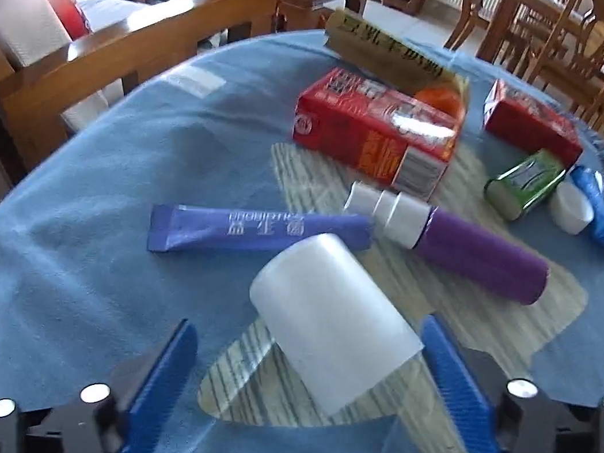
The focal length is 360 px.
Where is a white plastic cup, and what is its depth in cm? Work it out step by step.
Location: (331, 321)
Edge pixels: (281, 252), (377, 383)
Apparent size = sqrt((377 - 281)^2 + (383 - 252)^2) = 162 px
Actual size ≈ 4.9 cm
Depth = focal length * actual size / apparent size = 360 * 4.9 / 162 = 10.9 cm
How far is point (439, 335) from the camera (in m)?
0.098
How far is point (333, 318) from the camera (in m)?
0.100
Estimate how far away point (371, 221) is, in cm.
15.3
